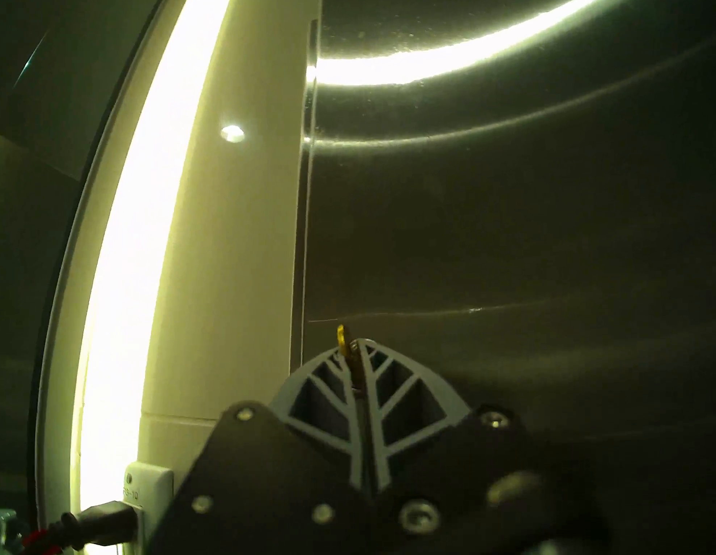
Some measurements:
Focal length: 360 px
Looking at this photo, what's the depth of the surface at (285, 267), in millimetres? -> 212 mm
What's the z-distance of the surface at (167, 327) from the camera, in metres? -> 0.240 m
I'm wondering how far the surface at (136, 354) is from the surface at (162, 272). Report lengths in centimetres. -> 6.1 cm
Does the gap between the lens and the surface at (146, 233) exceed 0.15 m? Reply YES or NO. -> YES
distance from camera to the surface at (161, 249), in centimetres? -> 26.7 cm
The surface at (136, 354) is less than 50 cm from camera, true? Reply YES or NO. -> YES
